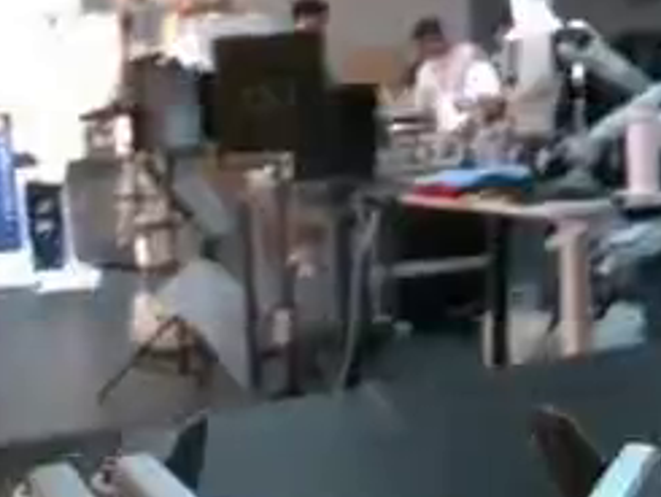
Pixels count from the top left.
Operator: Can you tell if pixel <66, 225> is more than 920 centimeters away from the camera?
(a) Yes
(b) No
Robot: (b) No
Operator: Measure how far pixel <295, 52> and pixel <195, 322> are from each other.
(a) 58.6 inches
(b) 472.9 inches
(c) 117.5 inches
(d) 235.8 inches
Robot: (a) 58.6 inches
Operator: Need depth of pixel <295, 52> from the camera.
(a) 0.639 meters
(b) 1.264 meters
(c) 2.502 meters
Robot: (c) 2.502 meters
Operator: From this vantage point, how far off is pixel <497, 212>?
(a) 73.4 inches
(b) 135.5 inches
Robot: (a) 73.4 inches
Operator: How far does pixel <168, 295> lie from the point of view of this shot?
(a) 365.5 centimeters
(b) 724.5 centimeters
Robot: (a) 365.5 centimeters
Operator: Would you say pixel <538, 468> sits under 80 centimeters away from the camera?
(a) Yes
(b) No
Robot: (a) Yes
